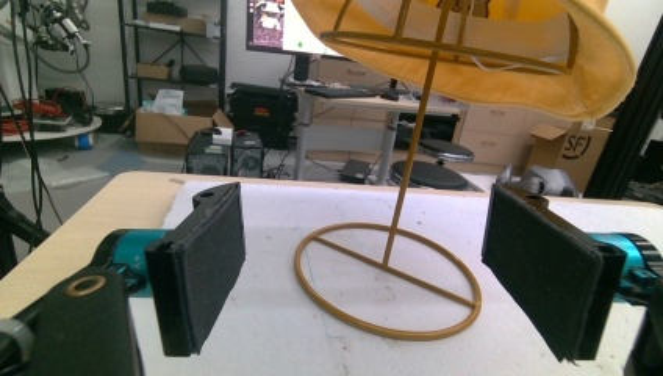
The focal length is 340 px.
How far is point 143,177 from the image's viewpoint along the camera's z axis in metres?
0.447

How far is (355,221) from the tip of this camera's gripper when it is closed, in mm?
269

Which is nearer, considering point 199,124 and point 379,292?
point 379,292

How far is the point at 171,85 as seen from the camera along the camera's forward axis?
275.1 centimetres

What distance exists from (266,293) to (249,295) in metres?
0.012

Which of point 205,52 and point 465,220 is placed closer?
point 465,220

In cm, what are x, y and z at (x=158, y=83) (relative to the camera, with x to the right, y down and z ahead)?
(-138.9, -82.8, 272.5)

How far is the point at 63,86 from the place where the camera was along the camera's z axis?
2527 millimetres

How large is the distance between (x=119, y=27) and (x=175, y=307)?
2.995 metres

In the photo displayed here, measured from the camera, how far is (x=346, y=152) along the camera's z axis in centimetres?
279.6

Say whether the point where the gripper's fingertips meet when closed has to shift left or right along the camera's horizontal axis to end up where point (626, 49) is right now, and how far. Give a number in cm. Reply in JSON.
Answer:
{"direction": "right", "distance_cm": 11.6}

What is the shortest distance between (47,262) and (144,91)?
290.3 centimetres

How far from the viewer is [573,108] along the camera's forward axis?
213 mm

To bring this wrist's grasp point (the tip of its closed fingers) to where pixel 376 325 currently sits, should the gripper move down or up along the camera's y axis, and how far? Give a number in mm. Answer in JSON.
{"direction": "down", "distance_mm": 87}

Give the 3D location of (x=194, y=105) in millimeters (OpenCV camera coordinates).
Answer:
(-1020, -605, 2540)

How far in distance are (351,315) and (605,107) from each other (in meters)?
0.200

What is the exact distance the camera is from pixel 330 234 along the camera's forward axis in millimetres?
343

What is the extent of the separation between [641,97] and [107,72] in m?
3.276

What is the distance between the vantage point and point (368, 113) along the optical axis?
266.3 cm

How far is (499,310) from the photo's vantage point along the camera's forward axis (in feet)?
0.869

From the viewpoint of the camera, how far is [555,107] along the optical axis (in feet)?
0.727

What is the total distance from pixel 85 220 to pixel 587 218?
2.066ft

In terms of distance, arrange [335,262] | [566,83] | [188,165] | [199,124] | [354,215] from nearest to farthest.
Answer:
[566,83]
[335,262]
[354,215]
[188,165]
[199,124]

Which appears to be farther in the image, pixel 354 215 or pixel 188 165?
pixel 188 165

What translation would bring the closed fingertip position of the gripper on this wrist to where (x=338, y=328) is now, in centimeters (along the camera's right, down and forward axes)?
(-0.5, 8.8, 11.3)

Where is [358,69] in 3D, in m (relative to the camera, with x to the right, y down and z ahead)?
(0.215, -0.876, 2.546)

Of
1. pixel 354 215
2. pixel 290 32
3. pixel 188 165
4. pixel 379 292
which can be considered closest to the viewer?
pixel 379 292
